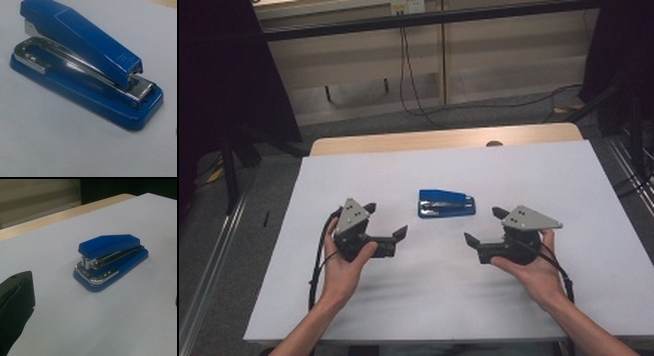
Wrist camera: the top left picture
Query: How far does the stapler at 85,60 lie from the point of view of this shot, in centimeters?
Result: About 20.9 centimeters.
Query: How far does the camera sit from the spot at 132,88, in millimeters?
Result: It's 202 millimeters away.
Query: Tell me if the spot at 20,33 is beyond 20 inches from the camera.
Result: no
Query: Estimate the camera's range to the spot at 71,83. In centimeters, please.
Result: About 21.5 centimeters from the camera.
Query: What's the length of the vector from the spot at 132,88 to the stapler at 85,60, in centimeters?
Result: Estimated: 4.0 centimeters.
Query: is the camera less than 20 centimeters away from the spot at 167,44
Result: no
